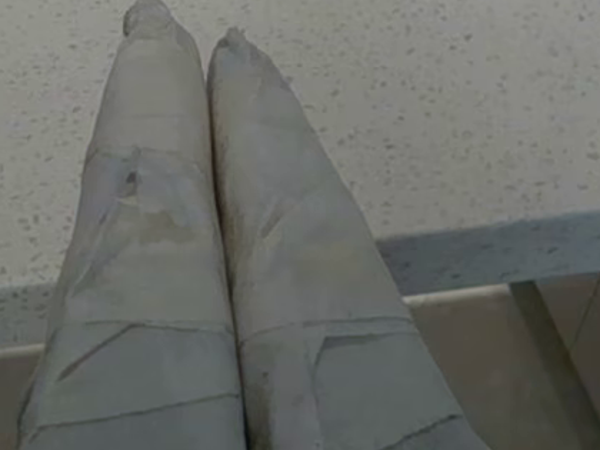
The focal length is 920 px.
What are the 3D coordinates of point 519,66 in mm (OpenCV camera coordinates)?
(86, -64, 393)

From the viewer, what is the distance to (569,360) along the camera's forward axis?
132.2cm

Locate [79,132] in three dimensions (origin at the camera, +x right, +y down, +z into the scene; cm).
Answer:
(-8.7, -3.6, 36.1)

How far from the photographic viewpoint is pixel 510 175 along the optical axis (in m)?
0.36

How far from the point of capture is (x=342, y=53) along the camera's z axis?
0.40m

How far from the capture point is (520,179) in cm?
35.5

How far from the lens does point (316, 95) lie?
377mm

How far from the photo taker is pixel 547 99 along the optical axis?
1.251 feet

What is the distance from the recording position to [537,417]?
1.27 meters

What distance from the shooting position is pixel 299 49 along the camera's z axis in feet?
1.30

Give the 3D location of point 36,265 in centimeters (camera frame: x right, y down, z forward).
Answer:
(-9.2, 1.5, 31.8)

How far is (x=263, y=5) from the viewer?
0.41 meters
